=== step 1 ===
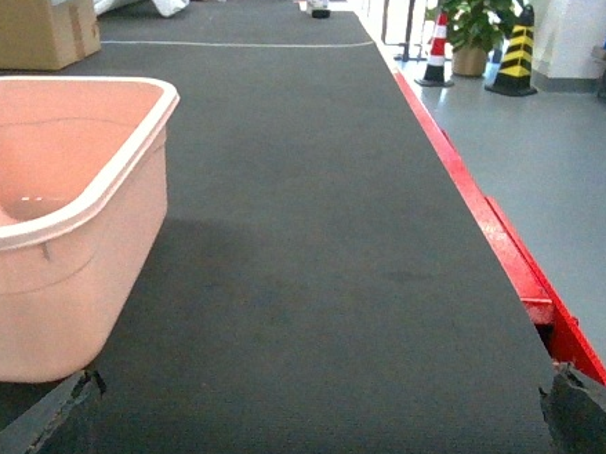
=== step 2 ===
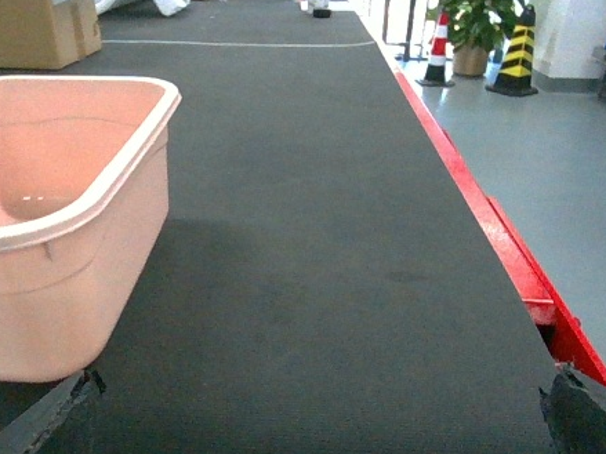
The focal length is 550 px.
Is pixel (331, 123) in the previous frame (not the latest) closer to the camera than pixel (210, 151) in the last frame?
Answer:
No.
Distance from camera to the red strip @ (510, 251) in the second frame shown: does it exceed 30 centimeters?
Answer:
Yes.
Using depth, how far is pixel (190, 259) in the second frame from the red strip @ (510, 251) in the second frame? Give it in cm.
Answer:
33.8 centimeters.
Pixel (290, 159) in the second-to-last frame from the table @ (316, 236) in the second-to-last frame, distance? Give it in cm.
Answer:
23.6 centimeters.
